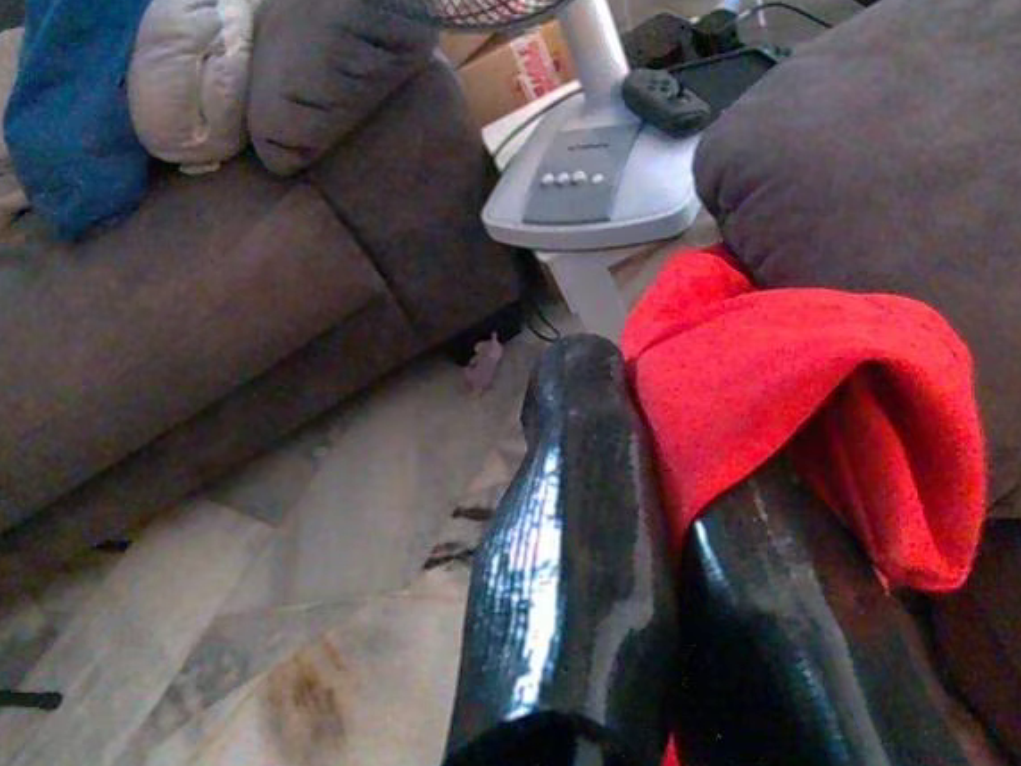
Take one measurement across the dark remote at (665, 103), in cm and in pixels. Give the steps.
True size: about 4.7 cm
Edges: (651, 124), (679, 83)
Size in the image = sqrt((679 - 651)^2 + (124 - 83)^2) = 50 px
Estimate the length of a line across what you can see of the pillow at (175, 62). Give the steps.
True size: about 14.0 cm
Edges: (133, 59), (247, 68)
Size in the image = sqrt((247 - 133)^2 + (68 - 59)^2) = 114 px
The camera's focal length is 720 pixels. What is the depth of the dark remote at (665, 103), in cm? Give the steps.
Distance from the camera = focal length * true size / size in the image = 720 * 4.7 / 50 = 67.7 cm
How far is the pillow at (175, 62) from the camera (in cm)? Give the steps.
Distance from the camera = focal length * true size / size in the image = 720 * 14.0 / 114 = 88.4 cm
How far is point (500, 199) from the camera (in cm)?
79.0
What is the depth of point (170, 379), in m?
0.958
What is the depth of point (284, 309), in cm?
96.8
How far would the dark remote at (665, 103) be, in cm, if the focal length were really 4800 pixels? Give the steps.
Distance from the camera = focal length * true size / size in the image = 4800 * 4.7 / 50 = 451.2 cm
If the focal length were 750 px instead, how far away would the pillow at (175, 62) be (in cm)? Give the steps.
Distance from the camera = focal length * true size / size in the image = 750 * 14.0 / 114 = 92.1 cm
